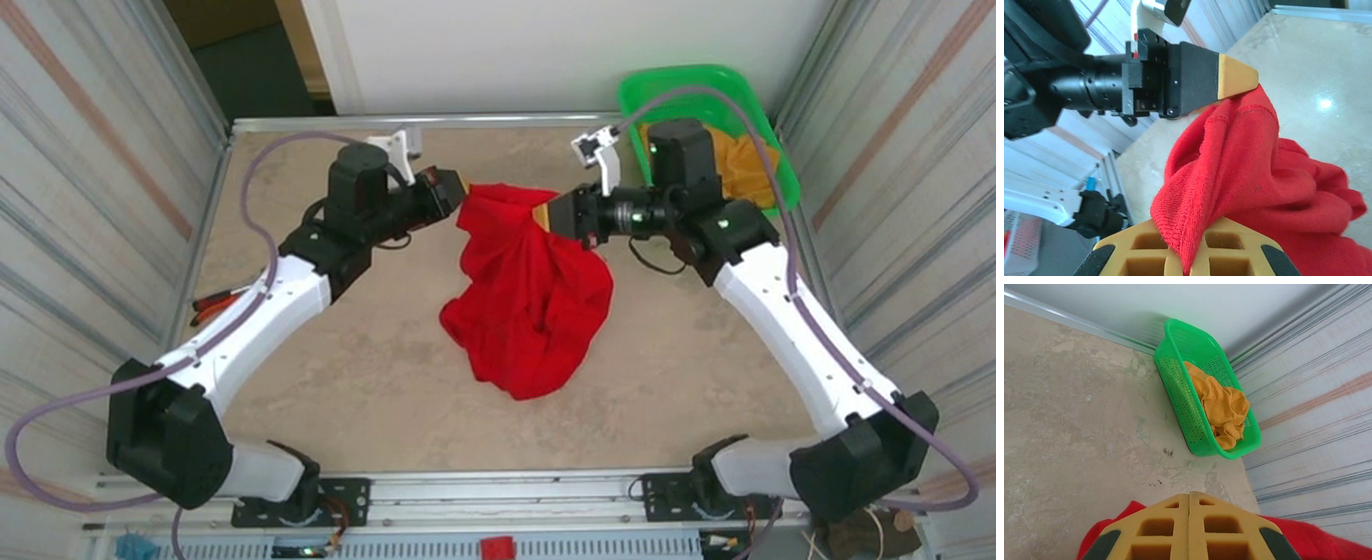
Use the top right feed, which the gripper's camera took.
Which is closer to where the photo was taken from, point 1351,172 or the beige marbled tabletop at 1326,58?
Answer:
It looks like point 1351,172 is nearer.
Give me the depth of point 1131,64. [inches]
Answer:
I'd say 6.8 inches.
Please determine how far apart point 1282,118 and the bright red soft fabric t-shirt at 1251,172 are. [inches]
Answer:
Estimated: 16.9 inches.
